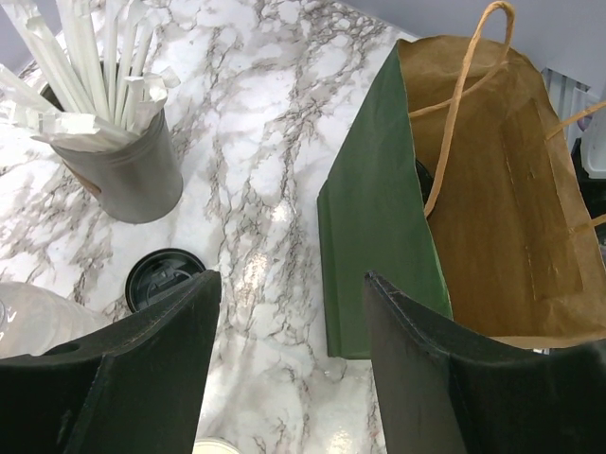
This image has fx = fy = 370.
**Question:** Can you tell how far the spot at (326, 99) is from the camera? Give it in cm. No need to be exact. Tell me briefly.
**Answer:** About 58 cm from the camera.

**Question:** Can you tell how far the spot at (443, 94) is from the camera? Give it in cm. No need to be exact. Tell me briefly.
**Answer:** About 32 cm from the camera.

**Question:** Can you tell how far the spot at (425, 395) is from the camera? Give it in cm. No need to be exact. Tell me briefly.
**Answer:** About 7 cm from the camera.

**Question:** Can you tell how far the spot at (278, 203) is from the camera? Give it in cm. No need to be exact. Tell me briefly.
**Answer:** About 50 cm from the camera.

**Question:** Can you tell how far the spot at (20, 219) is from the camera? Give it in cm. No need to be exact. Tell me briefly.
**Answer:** About 44 cm from the camera.

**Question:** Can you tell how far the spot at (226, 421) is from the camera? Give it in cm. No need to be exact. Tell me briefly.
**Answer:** About 40 cm from the camera.

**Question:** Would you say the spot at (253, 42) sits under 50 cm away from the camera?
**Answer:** No

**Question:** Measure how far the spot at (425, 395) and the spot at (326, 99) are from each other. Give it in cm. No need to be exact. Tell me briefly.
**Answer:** The distance is about 56 cm.

